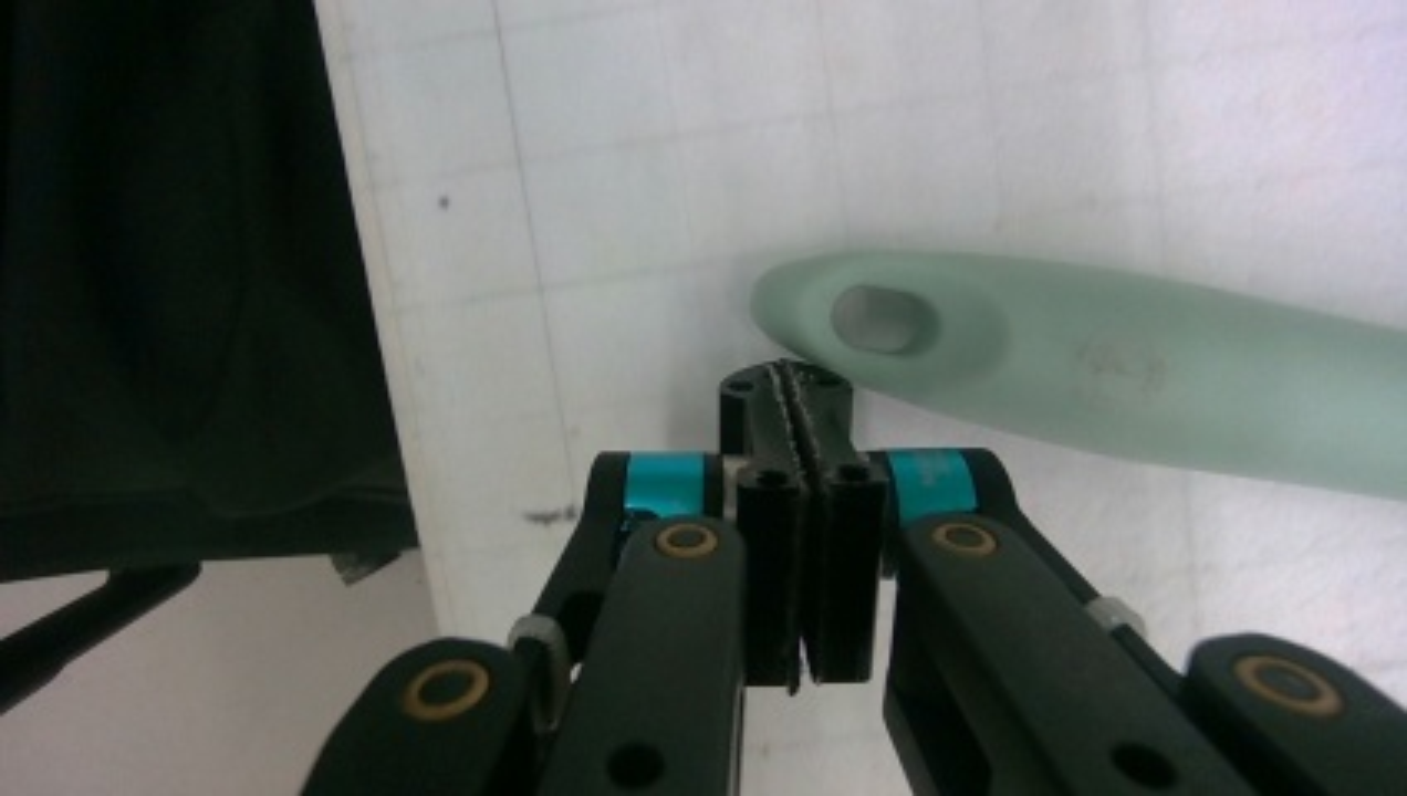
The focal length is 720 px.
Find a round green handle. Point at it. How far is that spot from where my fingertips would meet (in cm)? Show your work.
Where the fingertips would meet: pixel (759, 439), depth ≈ 11.2 cm
Round green handle: pixel (1129, 366), depth ≈ 9.3 cm
Ahead = object depth − fingertip depth = 9.3 − 11.2 = -1.9 cm
Right of the fingertips ≈ 4.6 cm
Down from the fingertips ≈ -1.1 cm
Distance = √(ahead² + right² + down²) = √((-1.9)² + 4.6² + (-1.1)²) = 5.1 cm
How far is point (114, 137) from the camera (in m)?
0.219
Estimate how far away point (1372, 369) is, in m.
0.092
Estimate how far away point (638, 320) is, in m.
0.113
